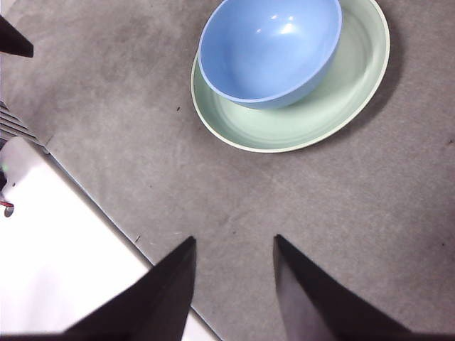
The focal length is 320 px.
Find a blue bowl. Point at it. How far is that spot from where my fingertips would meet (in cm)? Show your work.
Where the fingertips would meet: pixel (235, 246), depth ≈ 12.3 cm
Blue bowl: pixel (267, 50), depth ≈ 35.1 cm
Ahead = object depth - fingertip depth = 35.1 - 12.3 = 22.8 cm
Right of the fingertips ≈ 3.7 cm
Down from the fingertips ≈ -16.0 cm
Distance = sqrt(ahead^2 + right^2 + down^2) = sqrt(22.8^2 + 3.7^2 + (-16.0)^2) = 28.1 cm
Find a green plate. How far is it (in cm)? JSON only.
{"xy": [297, 126], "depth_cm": 31.7}
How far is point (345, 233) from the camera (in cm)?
27.6
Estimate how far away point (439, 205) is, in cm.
25.5
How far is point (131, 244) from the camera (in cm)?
35.8
